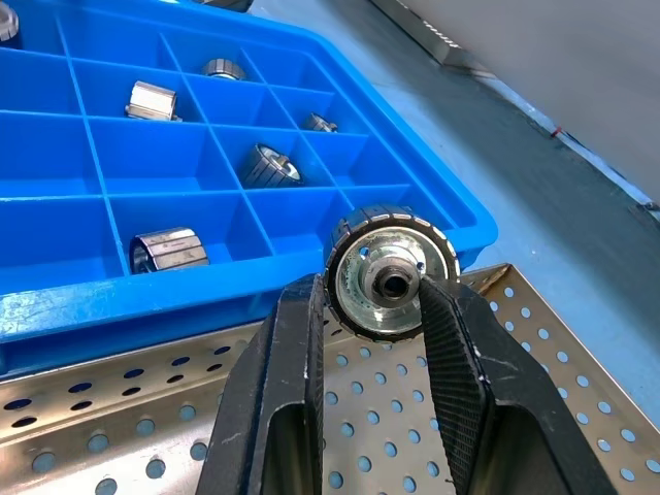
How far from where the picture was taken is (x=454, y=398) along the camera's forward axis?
0.072 meters

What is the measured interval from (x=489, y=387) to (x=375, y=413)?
0.133 meters

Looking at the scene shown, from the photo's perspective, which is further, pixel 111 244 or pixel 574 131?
pixel 574 131

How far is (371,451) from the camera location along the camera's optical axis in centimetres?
17.0

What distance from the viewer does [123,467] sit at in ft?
0.436

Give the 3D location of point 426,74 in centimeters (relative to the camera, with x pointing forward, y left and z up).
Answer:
(53.3, -13.5, 23.0)

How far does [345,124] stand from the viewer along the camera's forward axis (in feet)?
0.945

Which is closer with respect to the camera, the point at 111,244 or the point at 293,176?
the point at 111,244

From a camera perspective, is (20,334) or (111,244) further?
(111,244)

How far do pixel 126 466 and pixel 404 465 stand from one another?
0.109 m

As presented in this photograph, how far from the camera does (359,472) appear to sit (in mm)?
162

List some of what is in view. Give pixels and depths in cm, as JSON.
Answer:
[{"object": "roller", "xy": [391, 272], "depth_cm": 10.1}]

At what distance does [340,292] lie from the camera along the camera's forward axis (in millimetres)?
108

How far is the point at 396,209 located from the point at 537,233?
0.287 m

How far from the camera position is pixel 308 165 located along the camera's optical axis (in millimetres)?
236

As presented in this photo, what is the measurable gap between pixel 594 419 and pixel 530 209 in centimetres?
21.0

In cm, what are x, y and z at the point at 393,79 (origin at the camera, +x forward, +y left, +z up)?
(46.8, -8.0, 19.6)

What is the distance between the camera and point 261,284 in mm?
132
